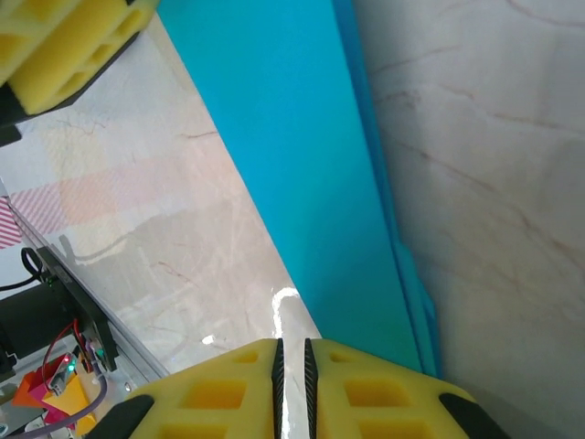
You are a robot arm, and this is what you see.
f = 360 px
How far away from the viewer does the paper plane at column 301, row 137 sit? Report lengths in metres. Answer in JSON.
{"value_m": 0.068}
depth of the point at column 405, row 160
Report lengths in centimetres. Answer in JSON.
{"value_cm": 6.3}
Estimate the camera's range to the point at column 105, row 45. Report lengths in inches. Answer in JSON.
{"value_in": 3.7}
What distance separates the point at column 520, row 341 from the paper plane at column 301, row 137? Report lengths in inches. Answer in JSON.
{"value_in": 2.0}
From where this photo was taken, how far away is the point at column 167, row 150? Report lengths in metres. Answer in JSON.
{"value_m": 0.125}
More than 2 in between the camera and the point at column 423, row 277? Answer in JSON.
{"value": true}
